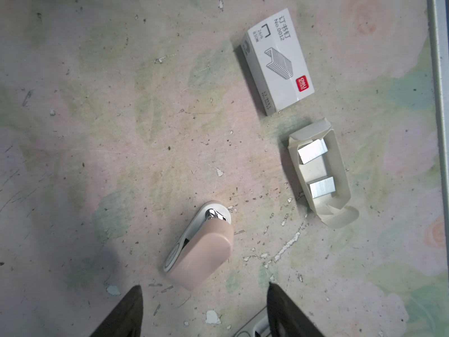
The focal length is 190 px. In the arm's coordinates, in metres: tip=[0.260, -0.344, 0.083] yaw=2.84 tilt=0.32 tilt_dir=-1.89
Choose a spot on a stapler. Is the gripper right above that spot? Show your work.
Stapler: at (201, 250)
Spot straight below the gripper: (201, 255)
Error right in the picture ~ -0.001 m
Error up in the picture ~ 0.003 m
Picture right, in the arm's axes = (cos(yaw), sin(yaw)) = (cos(2.84), sin(2.84)) = (-0.955, 0.297)
Picture up, in the arm's axes = (-sin(yaw), cos(yaw)) = (-0.297, -0.955)
Move = error right * picture right + error up * picture up = -0.001 * (-0.955, 0.297) + 0.003 * (-0.297, -0.955) = (0.000, -0.003) m
New position = tip + move = (0.260, -0.344) + (0.000, -0.003) = (0.260, -0.347) m
Distance to move = sqrt(0.000**2 + (-0.003)**2) = 0.003 m
Lined up (within 0.02 m)? 0.003 < 0.02, so yes
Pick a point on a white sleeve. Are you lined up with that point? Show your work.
White sleeve: at (277, 61)
Spot straight below the gripper: (201, 255)
Error right in the picture ~ 0.053 m
Error up in the picture ~ 0.123 m
Picture right, in the arm's axes = (cos(yaw), sin(yaw)) = (cos(2.84), sin(2.84)) = (-0.955, 0.297)
Picture up, in the arm's axes = (-sin(yaw), cos(yaw)) = (-0.297, -0.955)
Move = error right * picture right + error up * picture up = 0.053 * (-0.955, 0.297) + 0.123 * (-0.297, -0.955) = (-0.087, -0.102) m
New position = tip + move = (0.260, -0.344) + (-0.087, -0.102) = (0.173, -0.446) m
Distance to move = sqrt((-0.087)**2 + (-0.102)**2) = 0.134 m
Lined up (within 0.02 m)? 0.134 >= 0.02, so no
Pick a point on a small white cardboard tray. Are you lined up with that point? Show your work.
Small white cardboard tray: at (338, 163)
Spot straight below the gripper: (201, 255)
Error right in the picture ~ 0.110 m
Error up in the picture ~ 0.057 m
Picture right, in the arm's axes = (cos(yaw), sin(yaw)) = (cos(2.84), sin(2.84)) = (-0.955, 0.297)
Picture up, in the arm's axes = (-sin(yaw), cos(yaw)) = (-0.297, -0.955)
Move = error right * picture right + error up * picture up = 0.110 * (-0.955, 0.297) + 0.057 * (-0.297, -0.955) = (-0.122, -0.022) m
New position = tip + move = (0.260, -0.344) + (-0.122, -0.022) = (0.138, -0.366) m
Distance to move = sqrt((-0.122)**2 + (-0.022)**2) = 0.124 m
Lined up (within 0.02 m)? 0.124 >= 0.02, so no
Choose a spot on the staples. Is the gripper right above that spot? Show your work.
Staples: at (312, 152)
Spot straight below the gripper: (201, 255)
Error right in the picture ~ 0.090 m
Error up in the picture ~ 0.065 m
Picture right, in the arm's axes = (cos(yaw), sin(yaw)) = (cos(2.84), sin(2.84)) = (-0.955, 0.297)
Picture up, in the arm's axes = (-sin(yaw), cos(yaw)) = (-0.297, -0.955)
Move = error right * picture right + error up * picture up = 0.090 * (-0.955, 0.297) + 0.065 * (-0.297, -0.955) = (-0.105, -0.035) m
New position = tip + move = (0.260, -0.344) + (-0.105, -0.035) = (0.155, -0.379) m
Distance to move = sqrt((-0.105)**2 + (-0.035)**2) = 0.111 m
Lined up (within 0.02 m)? 0.111 >= 0.02, so no
